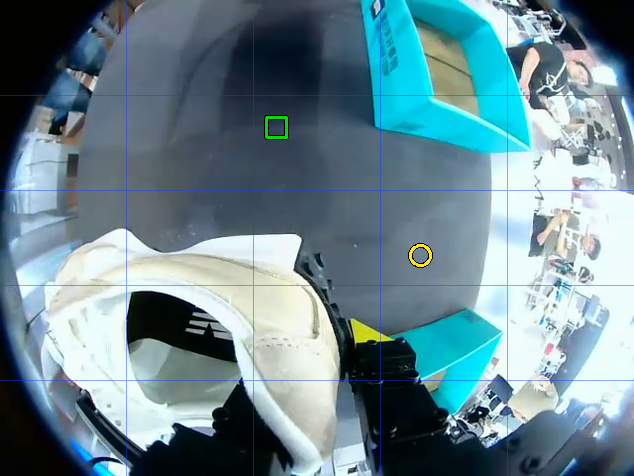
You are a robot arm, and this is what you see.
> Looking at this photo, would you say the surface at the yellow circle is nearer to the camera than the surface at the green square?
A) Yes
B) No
B) No
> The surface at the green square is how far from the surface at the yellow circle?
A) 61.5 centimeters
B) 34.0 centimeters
B) 34.0 centimeters
